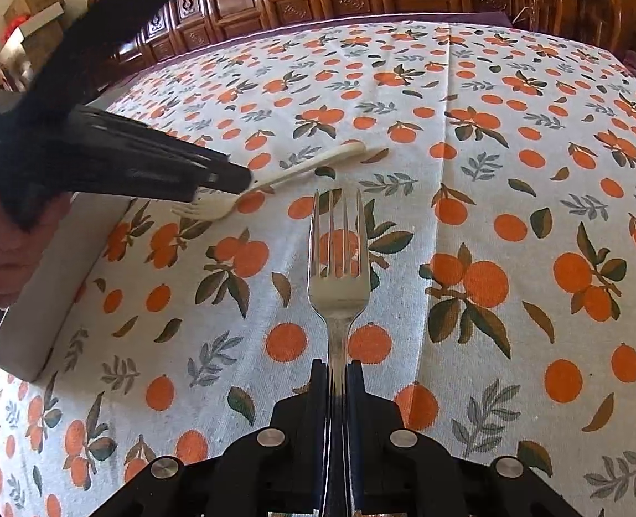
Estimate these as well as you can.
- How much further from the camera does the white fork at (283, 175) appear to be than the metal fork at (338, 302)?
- ~11.1 cm
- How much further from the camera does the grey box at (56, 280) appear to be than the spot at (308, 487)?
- ~15.6 cm
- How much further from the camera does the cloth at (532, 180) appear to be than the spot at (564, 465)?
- ~9.9 cm
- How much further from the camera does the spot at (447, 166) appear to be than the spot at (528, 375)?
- ~9.4 cm
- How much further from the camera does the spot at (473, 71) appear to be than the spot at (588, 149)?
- ~10.6 cm
